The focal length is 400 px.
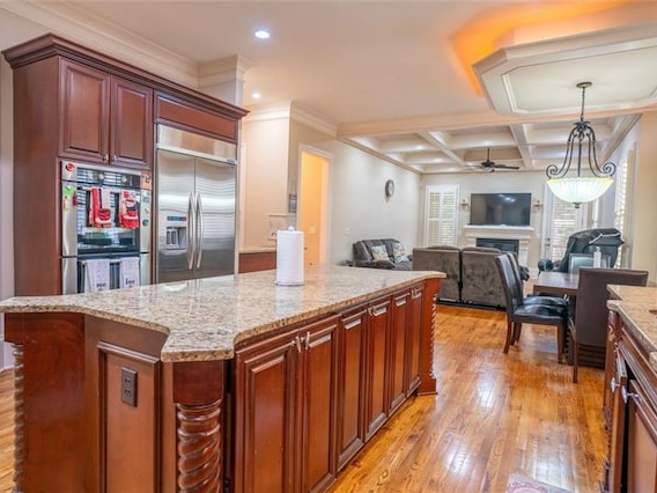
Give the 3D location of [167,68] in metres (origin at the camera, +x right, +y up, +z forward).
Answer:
(-1.69, 1.86, 4.23)

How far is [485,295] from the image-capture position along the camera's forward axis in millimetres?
6040

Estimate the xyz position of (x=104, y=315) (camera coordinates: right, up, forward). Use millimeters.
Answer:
(-808, -249, 1458)

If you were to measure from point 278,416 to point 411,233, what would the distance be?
984 cm

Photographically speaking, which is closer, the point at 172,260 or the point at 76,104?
the point at 76,104

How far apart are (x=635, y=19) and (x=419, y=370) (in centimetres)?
310

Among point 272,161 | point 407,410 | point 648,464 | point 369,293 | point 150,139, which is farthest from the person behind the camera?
point 272,161

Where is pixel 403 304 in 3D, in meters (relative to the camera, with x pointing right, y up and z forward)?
(0.48, -0.38, 2.58)

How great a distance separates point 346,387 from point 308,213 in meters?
6.03

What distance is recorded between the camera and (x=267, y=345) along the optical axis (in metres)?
1.40

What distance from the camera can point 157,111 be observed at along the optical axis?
3.51m

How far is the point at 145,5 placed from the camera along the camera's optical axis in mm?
3224

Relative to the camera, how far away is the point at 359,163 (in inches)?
313

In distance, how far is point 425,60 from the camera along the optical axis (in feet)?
13.4

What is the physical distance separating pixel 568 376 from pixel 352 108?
438 centimetres

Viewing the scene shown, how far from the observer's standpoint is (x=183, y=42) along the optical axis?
387 centimetres

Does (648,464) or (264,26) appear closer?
(648,464)

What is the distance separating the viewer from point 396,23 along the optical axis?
337cm

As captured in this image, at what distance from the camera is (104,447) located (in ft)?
4.88

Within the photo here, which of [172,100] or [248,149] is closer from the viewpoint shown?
[172,100]

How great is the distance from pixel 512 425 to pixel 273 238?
13.4 ft

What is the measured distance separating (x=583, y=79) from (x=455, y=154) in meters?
5.09

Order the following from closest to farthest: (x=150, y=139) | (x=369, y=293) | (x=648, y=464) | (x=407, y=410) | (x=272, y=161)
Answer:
(x=648, y=464) < (x=369, y=293) < (x=407, y=410) < (x=150, y=139) < (x=272, y=161)
